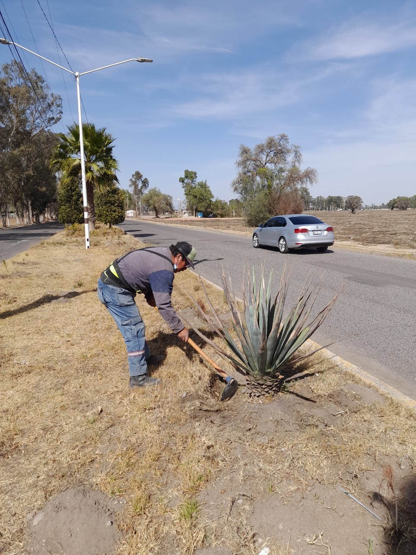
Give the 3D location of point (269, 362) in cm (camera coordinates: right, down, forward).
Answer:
(52, 72, 324)

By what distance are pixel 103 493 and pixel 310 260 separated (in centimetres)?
1085

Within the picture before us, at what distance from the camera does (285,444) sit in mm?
2646

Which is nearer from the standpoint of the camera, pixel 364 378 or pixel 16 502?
pixel 16 502

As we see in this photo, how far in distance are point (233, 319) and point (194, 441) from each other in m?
1.12

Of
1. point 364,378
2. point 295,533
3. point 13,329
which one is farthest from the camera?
point 13,329

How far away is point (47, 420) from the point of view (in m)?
3.07

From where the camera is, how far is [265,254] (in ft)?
46.2

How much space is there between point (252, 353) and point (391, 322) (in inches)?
126

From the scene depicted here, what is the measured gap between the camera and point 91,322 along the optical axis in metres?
5.77

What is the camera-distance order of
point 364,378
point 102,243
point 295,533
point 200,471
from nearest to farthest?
point 295,533, point 200,471, point 364,378, point 102,243

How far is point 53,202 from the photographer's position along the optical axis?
72.7 metres

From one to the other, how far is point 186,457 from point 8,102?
46947mm

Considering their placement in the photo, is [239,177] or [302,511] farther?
[239,177]

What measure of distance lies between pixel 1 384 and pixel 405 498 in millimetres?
3488

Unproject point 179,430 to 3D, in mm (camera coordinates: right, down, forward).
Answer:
(-214, 1154, 2869)

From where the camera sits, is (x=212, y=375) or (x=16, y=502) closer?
(x=16, y=502)

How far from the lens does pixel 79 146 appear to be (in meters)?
19.3

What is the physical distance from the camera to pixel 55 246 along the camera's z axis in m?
17.2

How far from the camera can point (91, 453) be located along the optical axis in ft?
8.64

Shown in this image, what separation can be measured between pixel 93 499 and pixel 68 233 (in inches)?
878

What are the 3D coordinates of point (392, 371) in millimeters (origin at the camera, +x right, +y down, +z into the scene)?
(1903, 970, 3922)

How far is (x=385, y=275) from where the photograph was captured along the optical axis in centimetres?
936
